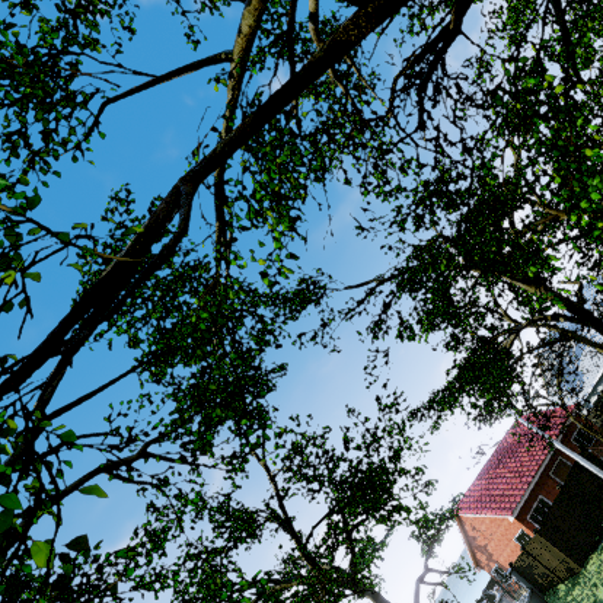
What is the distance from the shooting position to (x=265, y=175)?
5.82 metres

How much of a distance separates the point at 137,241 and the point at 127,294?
1098 mm

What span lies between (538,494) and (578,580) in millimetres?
7918

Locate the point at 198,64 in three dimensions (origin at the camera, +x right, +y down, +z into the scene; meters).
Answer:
(-1.70, -4.08, 7.97)

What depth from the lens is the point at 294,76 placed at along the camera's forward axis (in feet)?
15.8

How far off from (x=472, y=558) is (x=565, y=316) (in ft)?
95.1

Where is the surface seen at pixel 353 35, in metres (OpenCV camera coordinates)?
(0.55, -2.76, 4.57)

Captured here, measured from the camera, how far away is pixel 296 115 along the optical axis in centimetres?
719

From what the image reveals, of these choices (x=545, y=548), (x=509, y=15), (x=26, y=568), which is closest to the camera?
(x=26, y=568)

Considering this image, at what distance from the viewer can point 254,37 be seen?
291 inches

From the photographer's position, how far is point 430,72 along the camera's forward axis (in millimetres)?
4976

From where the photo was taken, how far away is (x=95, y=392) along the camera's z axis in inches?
402

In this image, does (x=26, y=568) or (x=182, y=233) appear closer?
(x=182, y=233)

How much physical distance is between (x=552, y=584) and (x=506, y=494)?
643 cm

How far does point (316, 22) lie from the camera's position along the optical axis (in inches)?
338

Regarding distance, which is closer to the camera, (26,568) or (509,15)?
(26,568)

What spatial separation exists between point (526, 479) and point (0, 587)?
32.5 m

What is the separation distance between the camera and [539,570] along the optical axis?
82.6 feet

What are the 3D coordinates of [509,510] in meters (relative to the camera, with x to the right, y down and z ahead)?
(13.29, 13.10, 29.11)

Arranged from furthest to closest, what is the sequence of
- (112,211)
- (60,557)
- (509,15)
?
(509,15) → (112,211) → (60,557)

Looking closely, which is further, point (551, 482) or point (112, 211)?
point (551, 482)

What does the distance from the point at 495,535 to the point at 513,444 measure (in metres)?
6.86

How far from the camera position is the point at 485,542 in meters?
33.7
